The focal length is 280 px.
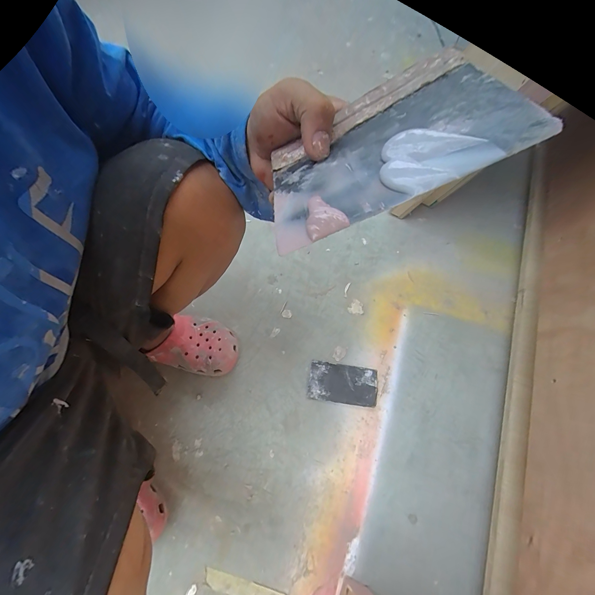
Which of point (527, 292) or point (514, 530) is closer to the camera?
point (514, 530)

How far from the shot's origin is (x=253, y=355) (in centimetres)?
59.5

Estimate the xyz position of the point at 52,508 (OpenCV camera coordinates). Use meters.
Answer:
(-0.191, 0.165, 0.218)

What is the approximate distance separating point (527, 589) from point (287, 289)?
23.47 inches

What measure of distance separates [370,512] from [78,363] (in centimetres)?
52.3

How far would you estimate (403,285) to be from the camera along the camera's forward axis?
26.29 inches

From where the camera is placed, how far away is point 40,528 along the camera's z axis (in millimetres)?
207

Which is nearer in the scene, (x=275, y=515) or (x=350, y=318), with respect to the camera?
(x=275, y=515)

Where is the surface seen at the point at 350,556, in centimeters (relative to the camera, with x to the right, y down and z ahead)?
(9.0, 43.9, 47.3)

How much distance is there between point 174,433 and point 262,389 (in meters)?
0.181

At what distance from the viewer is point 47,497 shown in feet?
0.731

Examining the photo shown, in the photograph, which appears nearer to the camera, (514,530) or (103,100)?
(103,100)

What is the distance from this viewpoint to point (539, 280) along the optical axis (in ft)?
1.930

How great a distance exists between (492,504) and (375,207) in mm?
624

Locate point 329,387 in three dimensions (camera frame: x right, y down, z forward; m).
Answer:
(0.065, 0.186, 0.573)

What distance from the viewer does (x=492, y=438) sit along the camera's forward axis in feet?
1.819

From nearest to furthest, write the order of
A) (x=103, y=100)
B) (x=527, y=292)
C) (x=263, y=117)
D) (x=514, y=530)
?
1. (x=263, y=117)
2. (x=103, y=100)
3. (x=514, y=530)
4. (x=527, y=292)

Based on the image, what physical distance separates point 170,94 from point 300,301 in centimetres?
44.1

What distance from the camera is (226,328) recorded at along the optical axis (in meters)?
0.588

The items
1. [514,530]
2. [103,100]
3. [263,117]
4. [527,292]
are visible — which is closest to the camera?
[263,117]

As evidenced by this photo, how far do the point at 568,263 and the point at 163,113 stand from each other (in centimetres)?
71.2

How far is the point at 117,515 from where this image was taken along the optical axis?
24.1 centimetres

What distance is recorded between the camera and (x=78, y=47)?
20.4 cm
